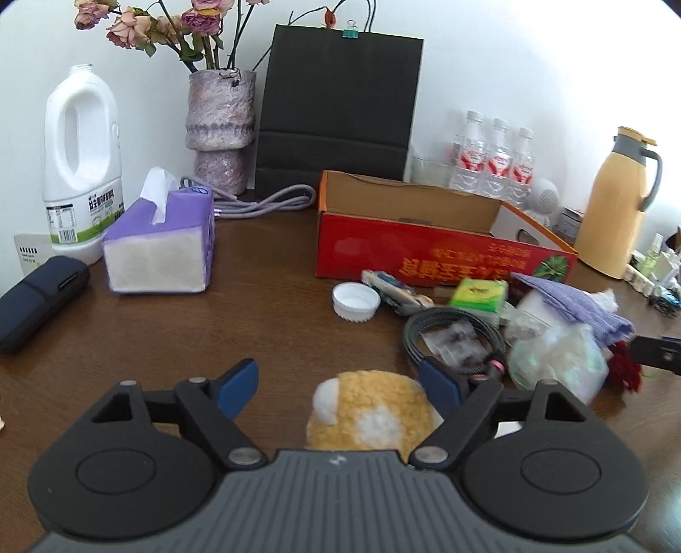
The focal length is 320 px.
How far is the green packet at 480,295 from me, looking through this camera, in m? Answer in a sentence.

The estimated depth of the green packet at 480,295 from the camera is 0.289 metres.

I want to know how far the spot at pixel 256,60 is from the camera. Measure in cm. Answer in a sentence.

From the lens, the spot at pixel 256,60 is about 49.5 centimetres away.

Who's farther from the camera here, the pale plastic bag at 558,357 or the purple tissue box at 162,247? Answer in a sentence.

In terms of distance to the camera, between the pale plastic bag at 558,357 and the purple tissue box at 162,247 the larger belongs to the purple tissue box.

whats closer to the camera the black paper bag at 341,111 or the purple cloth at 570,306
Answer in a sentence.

The black paper bag at 341,111 and the purple cloth at 570,306 differ in depth, and the closer of them is the purple cloth.

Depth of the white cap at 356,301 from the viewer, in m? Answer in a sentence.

From the lens, the white cap at 356,301 is about 0.274 metres away.

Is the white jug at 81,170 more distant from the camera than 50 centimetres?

no

